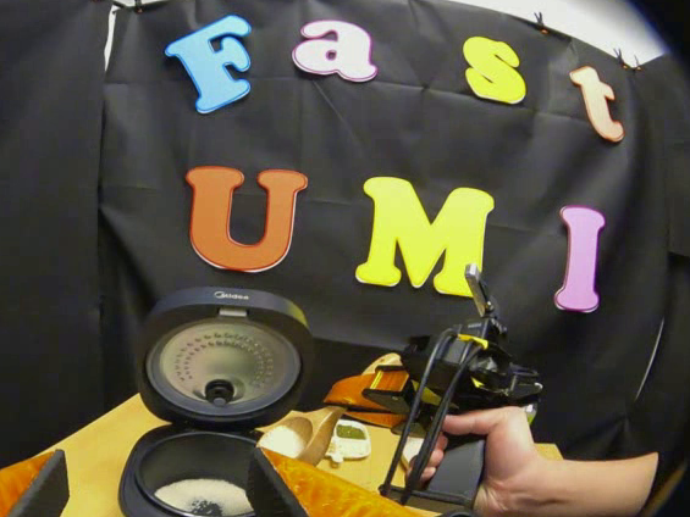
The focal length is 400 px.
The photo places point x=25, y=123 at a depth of 64.9 centimetres.
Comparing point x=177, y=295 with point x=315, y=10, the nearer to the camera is point x=177, y=295.
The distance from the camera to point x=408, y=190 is 94.5 centimetres.
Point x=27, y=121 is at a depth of 65.3 centimetres.
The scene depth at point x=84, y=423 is 85.9 centimetres.
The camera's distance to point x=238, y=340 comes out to 42.4 centimetres.
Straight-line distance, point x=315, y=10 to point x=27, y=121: 85.7 centimetres.
